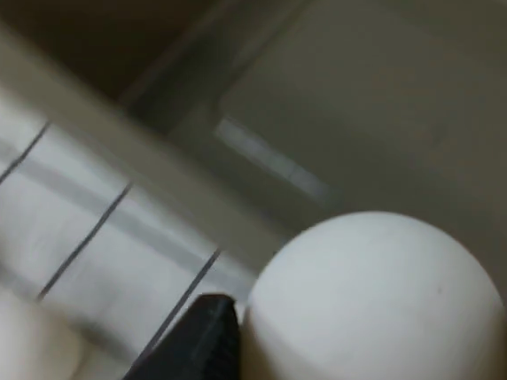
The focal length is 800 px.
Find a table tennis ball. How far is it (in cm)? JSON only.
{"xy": [375, 324], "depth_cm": 10.1}
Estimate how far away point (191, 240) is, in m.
0.32
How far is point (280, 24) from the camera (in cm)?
37.2
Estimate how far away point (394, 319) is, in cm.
10.2
